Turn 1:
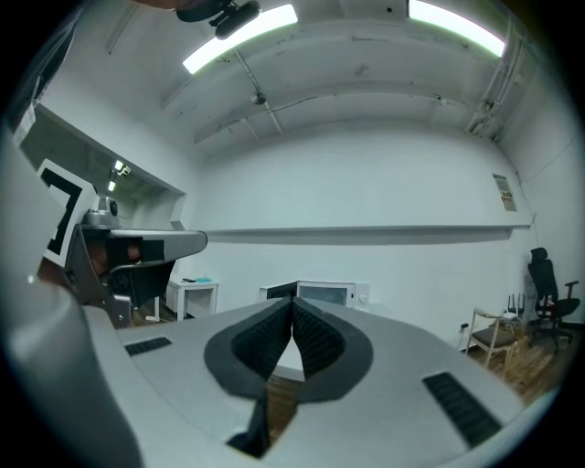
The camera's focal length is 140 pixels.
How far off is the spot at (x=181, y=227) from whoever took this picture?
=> 1.84 metres
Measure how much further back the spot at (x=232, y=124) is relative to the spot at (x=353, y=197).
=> 0.39 metres
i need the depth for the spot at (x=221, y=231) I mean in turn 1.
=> 1.74 metres
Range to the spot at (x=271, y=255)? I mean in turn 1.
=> 1.47 metres
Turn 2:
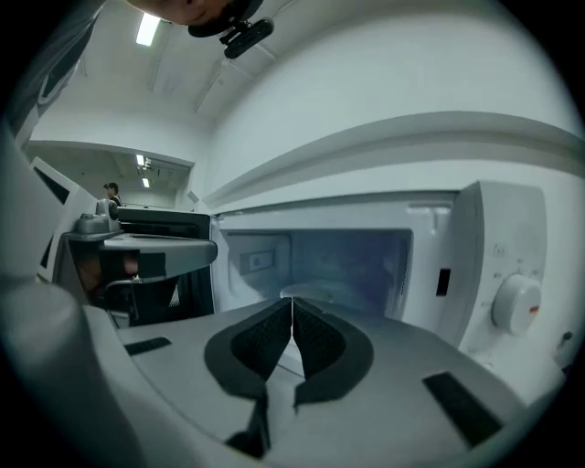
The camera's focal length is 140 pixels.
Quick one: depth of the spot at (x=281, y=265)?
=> 0.42 metres
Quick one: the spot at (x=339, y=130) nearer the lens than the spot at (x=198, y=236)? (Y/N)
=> N
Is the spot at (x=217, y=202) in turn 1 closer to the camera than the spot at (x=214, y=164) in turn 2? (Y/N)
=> N
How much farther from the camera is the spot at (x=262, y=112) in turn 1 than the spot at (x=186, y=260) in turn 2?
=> 1.29 metres
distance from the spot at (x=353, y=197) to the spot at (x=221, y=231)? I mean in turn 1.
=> 1.65 metres
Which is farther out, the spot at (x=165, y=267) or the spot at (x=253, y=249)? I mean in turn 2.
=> the spot at (x=253, y=249)
